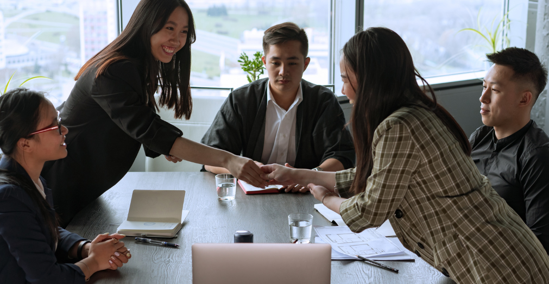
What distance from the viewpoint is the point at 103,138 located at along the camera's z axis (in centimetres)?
182

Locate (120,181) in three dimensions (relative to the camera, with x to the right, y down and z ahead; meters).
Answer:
(-0.70, 0.18, 2.20)

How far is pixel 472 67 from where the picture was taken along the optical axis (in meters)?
4.80

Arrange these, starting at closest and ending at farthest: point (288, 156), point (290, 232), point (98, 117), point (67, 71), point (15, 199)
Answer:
1. point (15, 199)
2. point (290, 232)
3. point (98, 117)
4. point (288, 156)
5. point (67, 71)

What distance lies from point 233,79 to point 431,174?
9.26ft

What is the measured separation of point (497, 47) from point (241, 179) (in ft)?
12.0

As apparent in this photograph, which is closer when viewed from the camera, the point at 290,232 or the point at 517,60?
the point at 290,232

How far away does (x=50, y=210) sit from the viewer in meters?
1.36

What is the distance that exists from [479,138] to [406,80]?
3.38ft

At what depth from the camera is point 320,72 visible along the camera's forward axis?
4.10 m

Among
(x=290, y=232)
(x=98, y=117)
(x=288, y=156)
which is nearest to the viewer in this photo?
(x=290, y=232)

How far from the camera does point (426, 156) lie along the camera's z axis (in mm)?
1180

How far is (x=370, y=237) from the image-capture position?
1.55 metres

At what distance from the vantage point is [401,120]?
1.19 m

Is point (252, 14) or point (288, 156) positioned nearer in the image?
point (288, 156)

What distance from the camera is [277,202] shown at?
1.90 meters

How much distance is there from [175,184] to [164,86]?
44cm

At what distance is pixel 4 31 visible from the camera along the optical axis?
295 centimetres

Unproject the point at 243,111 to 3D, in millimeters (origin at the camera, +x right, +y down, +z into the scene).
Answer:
(-162, -158, 2566)

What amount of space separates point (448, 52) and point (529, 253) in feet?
12.4

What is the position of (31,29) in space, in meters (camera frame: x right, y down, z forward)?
(-1.52, -0.71, 3.05)

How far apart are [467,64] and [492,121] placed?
3.01 metres

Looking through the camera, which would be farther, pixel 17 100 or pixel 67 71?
pixel 67 71
